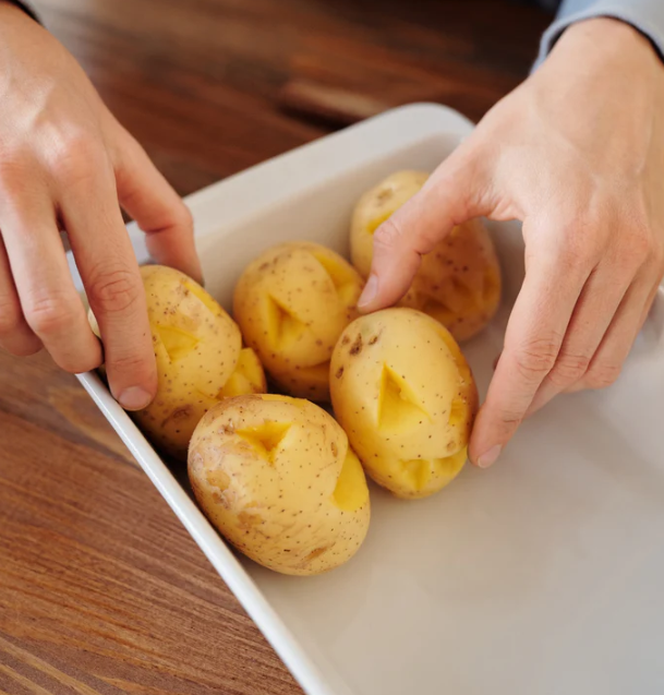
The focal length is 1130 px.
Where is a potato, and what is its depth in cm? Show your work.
Location: (191, 357)
Endpoints: (184, 457), (186, 276)
Span in the image = √((186 − 184)² + (457 − 276)²) = 181 px
Actual span ≈ 6.2 cm
Distance from the camera = focal length × actual span ÷ span in the image = 1130 × 6.2 ÷ 181 = 38.7 cm
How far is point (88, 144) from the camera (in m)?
0.350
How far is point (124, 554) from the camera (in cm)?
38.7
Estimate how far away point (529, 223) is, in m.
0.384
